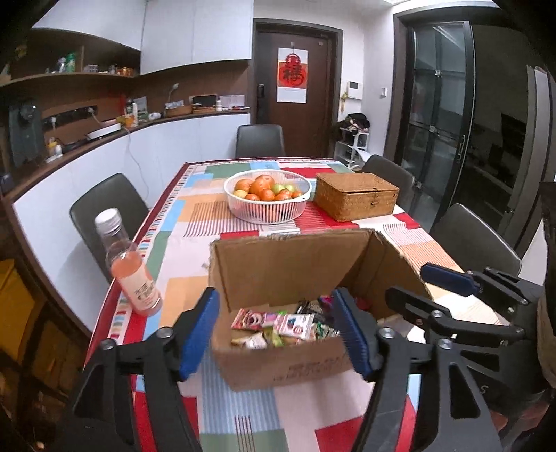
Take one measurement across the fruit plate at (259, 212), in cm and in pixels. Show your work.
Physical size ≈ 21.9 cm
Opposite edges: (227, 196), (309, 196)
Size in the image = 309 - 227 = 82 px
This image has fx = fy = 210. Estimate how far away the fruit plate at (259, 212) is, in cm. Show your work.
Depth = focal length · physical size / size in the image = 210 · 21.9 / 82 = 56.1 cm
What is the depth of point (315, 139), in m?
2.356
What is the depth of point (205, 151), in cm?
178.5
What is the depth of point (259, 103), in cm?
200.1
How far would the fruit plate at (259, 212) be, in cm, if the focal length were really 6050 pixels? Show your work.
Depth = focal length · physical size / size in the image = 6050 · 21.9 / 82 = 1615.8 cm
